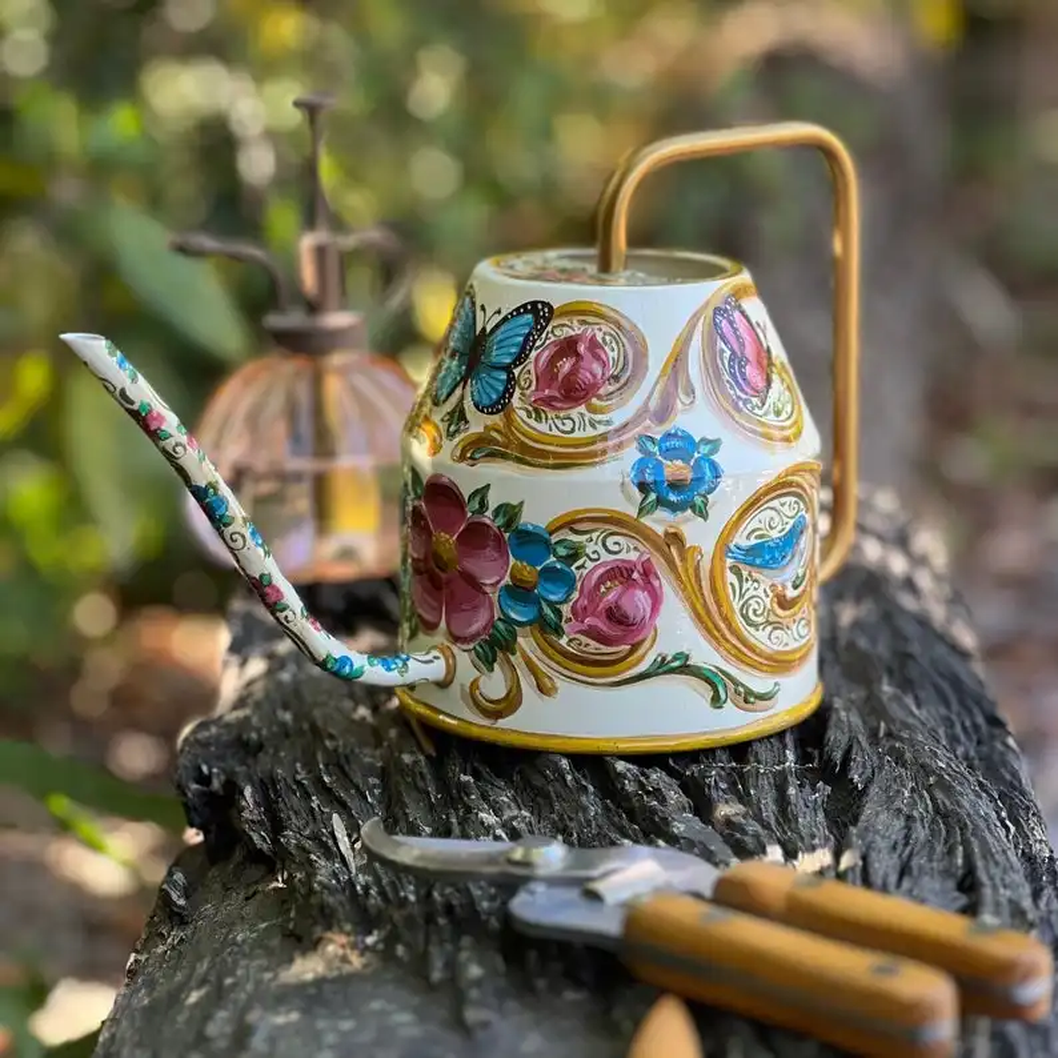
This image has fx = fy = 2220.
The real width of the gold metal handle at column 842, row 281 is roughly 9.1 centimetres.
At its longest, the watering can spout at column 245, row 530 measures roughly 14.5 centimetres.
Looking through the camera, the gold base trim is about 71.1 centimetres away.
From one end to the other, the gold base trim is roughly 13.3 centimetres.
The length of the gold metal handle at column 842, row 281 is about 15.5 centimetres.
